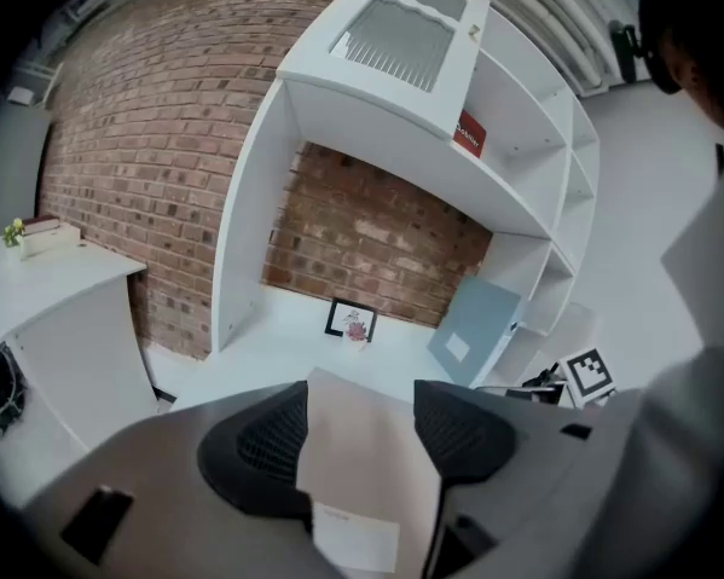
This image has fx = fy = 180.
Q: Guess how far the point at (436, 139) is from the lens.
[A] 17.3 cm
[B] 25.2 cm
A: B
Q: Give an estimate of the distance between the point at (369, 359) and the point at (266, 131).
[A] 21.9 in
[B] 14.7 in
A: A
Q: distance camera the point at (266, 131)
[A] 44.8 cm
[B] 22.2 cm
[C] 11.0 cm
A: B
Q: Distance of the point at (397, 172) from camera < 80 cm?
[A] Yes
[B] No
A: A
